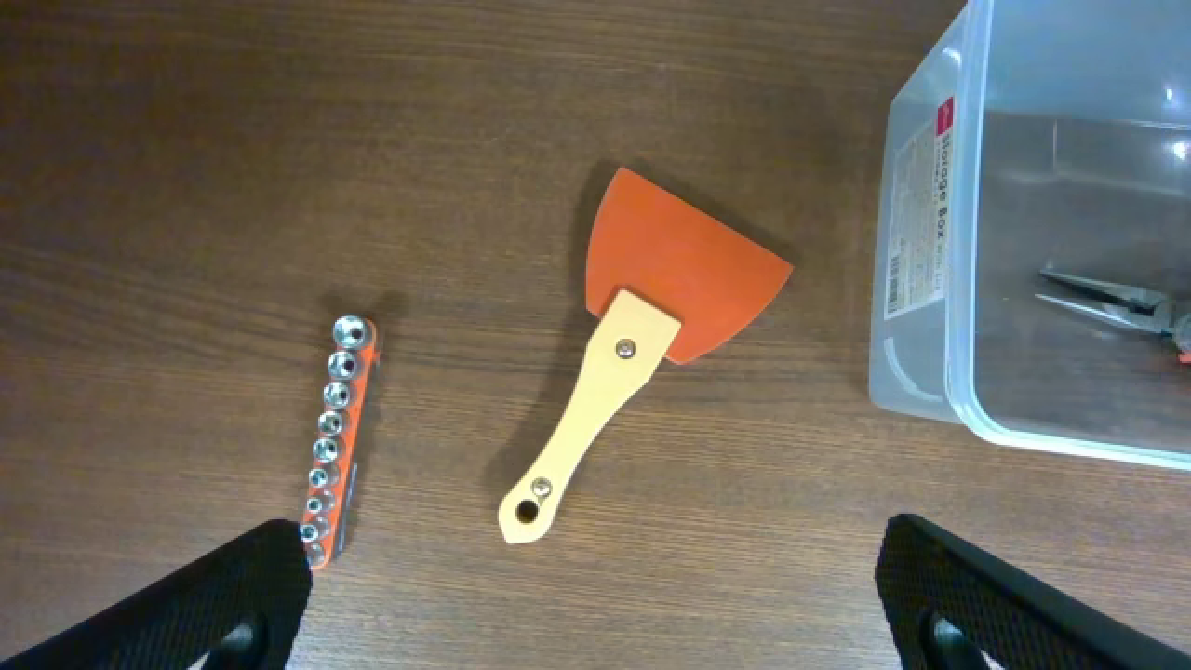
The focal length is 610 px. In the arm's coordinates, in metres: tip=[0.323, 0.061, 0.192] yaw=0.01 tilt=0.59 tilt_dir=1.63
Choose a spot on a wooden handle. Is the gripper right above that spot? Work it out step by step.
Wooden handle: pixel (629, 341)
Spot straight below the gripper: (607, 462)
Error right in the picture ≈ 0.011 m
Error up in the picture ≈ 0.057 m
Picture right, in the arm's axes = (cos(yaw), sin(yaw)) = (cos(0.01), sin(0.01)) = (1.000, 0.010)
Picture up, in the arm's axes = (-sin(yaw), cos(yaw)) = (-0.010, 1.000)
Move = error right · picture right + error up · picture up = 0.011 · (1.000, 0.010) + 0.057 · (-0.010, 1.000) = (0.010, 0.057) m
New position = tip + move = (0.323, 0.061) + (0.010, 0.057) = (0.333, 0.118) m
Distance to move = √(0.010² + 0.057²) = 0.058 m
Lined up (within 0.02 m)? 0.058 ≥ 0.02, so no
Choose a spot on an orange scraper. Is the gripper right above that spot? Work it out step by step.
Orange scraper: pixel (683, 280)
Spot straight below the gripper: (607, 462)
Error right in the picture ≈ 0.036 m
Error up in the picture ≈ 0.087 m
Picture right, in the arm's axes = (cos(yaw), sin(yaw)) = (cos(0.01), sin(0.01)) = (1.000, 0.010)
Picture up, in the arm's axes = (-sin(yaw), cos(yaw)) = (-0.010, 1.000)
Move = error right · picture right + error up · picture up = 0.036 · (1.000, 0.010) + 0.087 · (-0.010, 1.000) = (0.035, 0.087) m
New position = tip + move = (0.323, 0.061) + (0.035, 0.087) = (0.358, 0.148) m
Distance to move = √(0.035² + 0.087²) = 0.094 m
Lined up (within 0.02 m)? 0.094 ≥ 0.02, so no
